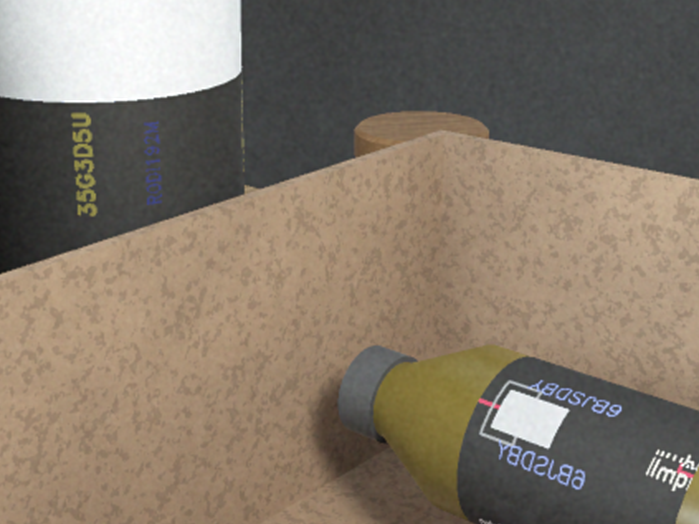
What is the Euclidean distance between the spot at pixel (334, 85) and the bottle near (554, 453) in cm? about 76.7 cm
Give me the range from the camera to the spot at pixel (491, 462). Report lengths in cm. about 37.8 cm
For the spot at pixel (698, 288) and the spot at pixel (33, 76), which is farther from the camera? the spot at pixel (698, 288)
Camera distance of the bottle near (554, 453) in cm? about 36.7 cm
